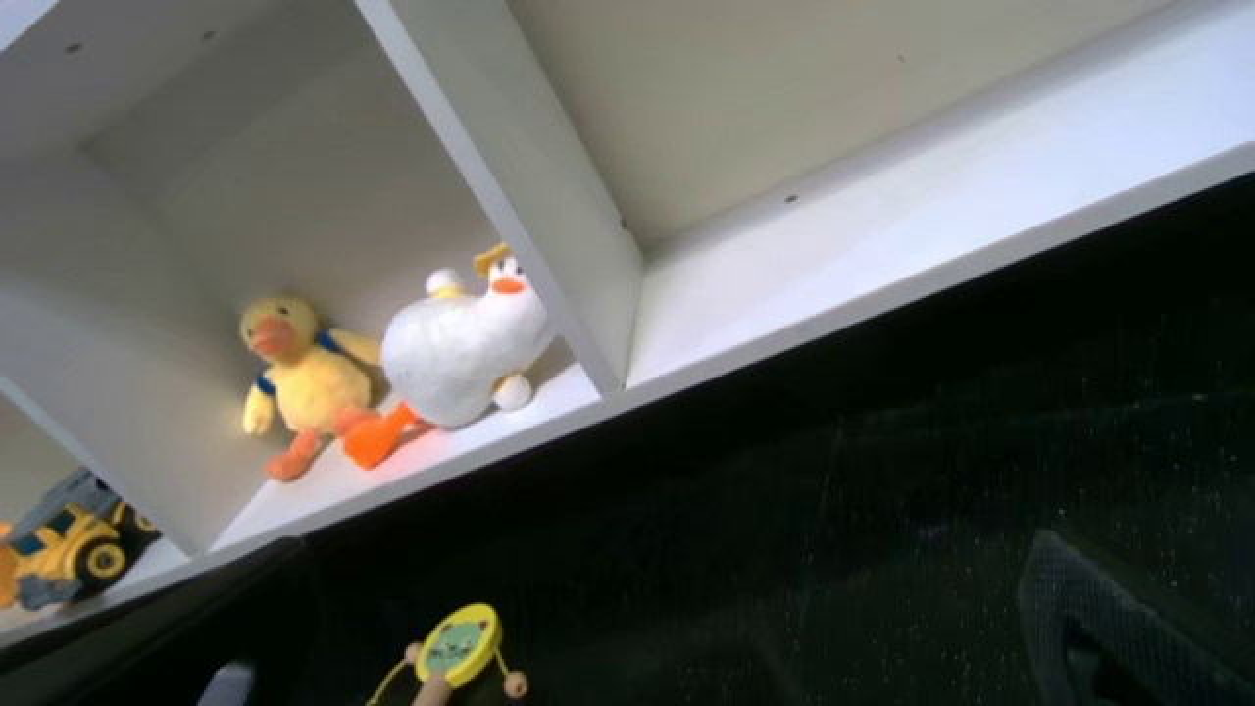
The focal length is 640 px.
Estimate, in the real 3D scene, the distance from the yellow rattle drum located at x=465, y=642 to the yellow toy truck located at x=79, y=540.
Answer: approx. 30.8 cm
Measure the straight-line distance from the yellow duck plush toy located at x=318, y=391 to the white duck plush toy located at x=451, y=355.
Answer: approx. 17.8 cm
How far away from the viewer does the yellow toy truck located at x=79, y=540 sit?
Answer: approx. 44.5 cm
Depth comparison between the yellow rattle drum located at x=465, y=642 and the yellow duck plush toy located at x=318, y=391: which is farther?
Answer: the yellow duck plush toy
